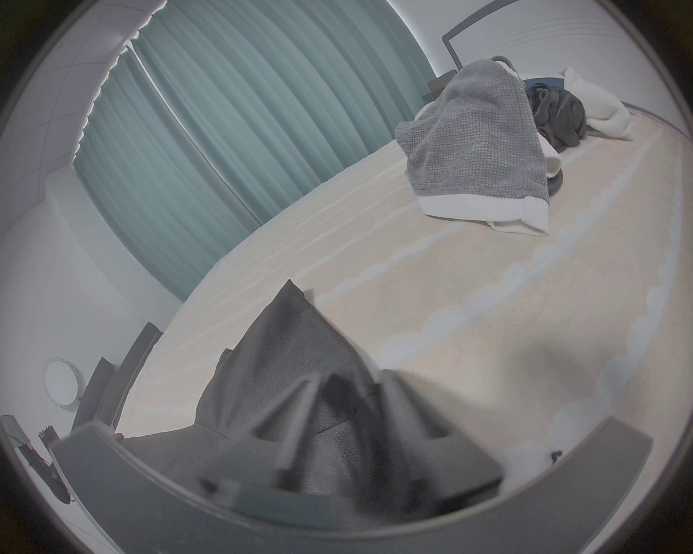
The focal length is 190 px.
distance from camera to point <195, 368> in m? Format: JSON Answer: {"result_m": 0.231}
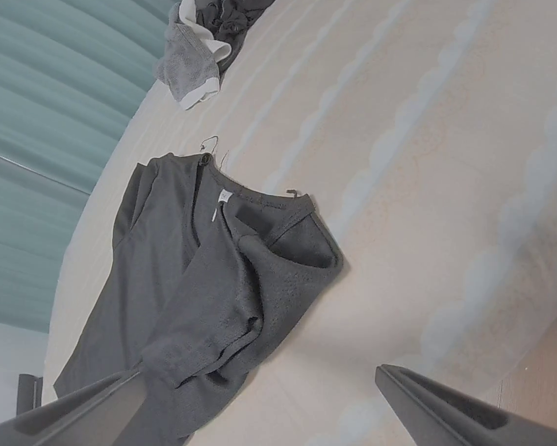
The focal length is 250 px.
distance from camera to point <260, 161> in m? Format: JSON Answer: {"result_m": 0.222}
